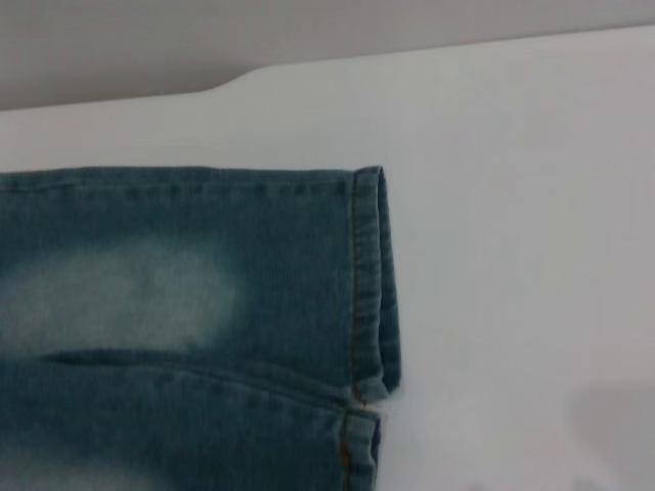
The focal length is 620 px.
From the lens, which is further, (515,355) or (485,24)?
(485,24)

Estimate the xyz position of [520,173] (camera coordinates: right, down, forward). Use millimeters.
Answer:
(121, -48, 407)

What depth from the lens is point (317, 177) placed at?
1.367 feet

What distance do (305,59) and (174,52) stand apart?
0.106m

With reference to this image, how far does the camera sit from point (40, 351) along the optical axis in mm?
371

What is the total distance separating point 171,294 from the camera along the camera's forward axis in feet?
1.256

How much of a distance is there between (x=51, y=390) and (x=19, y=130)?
0.266m

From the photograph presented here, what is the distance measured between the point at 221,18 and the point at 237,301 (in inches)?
9.25

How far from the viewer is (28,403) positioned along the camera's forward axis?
1.093 feet

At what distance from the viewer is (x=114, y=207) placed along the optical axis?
0.427 m

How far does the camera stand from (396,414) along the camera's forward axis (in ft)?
1.060

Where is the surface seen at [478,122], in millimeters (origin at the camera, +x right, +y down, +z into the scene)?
(102, -89, 440)

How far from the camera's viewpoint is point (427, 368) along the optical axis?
33.5cm

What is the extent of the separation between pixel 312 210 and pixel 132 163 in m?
0.155

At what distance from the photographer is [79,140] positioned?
1.603 feet

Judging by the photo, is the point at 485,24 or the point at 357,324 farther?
the point at 485,24

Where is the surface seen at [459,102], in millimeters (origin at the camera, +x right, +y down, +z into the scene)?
(91, -106, 455)

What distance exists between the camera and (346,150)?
441mm

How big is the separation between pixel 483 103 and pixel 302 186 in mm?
148

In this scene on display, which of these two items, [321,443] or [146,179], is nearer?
[321,443]

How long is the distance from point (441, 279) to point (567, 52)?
0.226 metres
